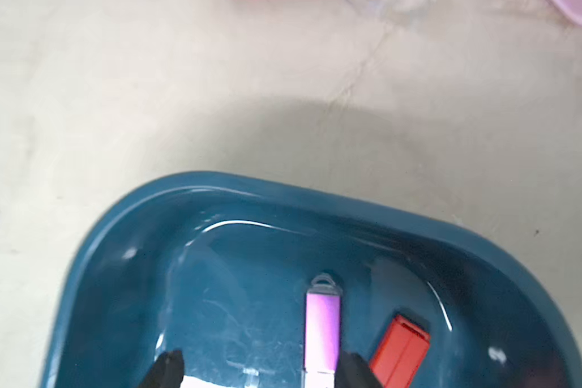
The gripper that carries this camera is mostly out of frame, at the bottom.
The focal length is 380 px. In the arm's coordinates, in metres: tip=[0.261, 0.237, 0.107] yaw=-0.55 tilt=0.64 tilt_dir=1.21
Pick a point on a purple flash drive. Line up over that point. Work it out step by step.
Purple flash drive: pixel (323, 295)
Spot straight below the gripper: (286, 306)
Error right in the image ~ 0.018 m
Error up in the image ~ 0.007 m
Image right, in the arm's axes = (cos(yaw), sin(yaw)) = (cos(-0.55), sin(-0.55)) = (0.853, -0.523)
Image up, in the arm's axes = (-sin(yaw), cos(yaw)) = (0.523, 0.853)
Move = error right * image right + error up * image up = 0.018 * (0.853, -0.523) + 0.007 * (0.523, 0.853) = (0.019, -0.003) m
New position = tip + move = (0.261, 0.237) + (0.019, -0.003) = (0.280, 0.234) m
Length of the move = sqrt(0.019**2 + (-0.003)**2) = 0.019 m
Lined up before moving (within 0.02 m)? 0.019 < 0.02, so yes
